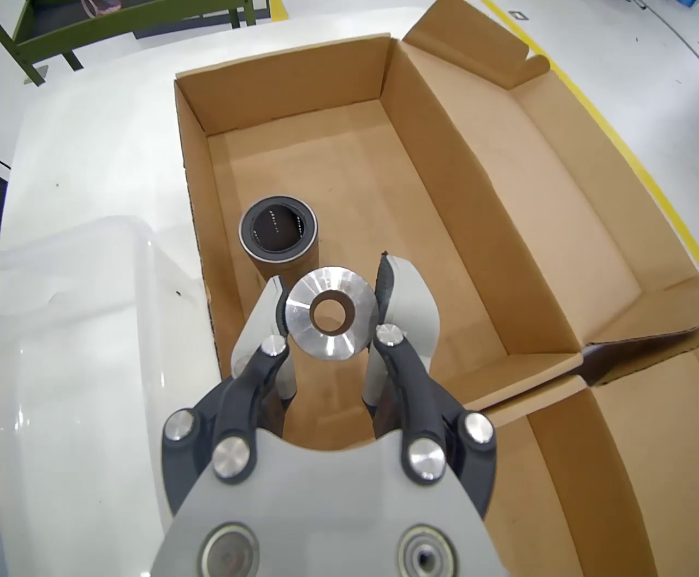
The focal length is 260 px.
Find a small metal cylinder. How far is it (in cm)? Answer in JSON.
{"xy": [277, 231], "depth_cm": 18.4}
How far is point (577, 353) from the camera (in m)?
0.149
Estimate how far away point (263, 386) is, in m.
0.077
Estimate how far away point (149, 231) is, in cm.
24.4
